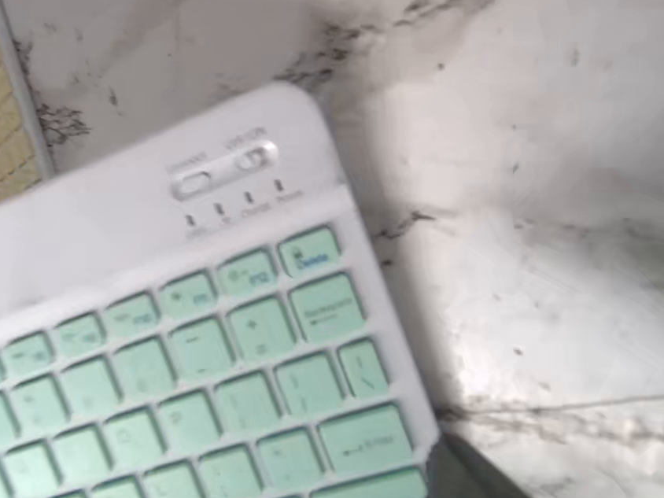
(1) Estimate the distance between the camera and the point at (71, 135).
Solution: Depth: 22.7 centimetres.
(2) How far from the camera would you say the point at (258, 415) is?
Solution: 13.4 centimetres from the camera.
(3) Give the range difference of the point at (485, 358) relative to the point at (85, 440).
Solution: Close to 2.0 centimetres.
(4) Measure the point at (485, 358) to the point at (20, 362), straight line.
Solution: ~11.7 centimetres
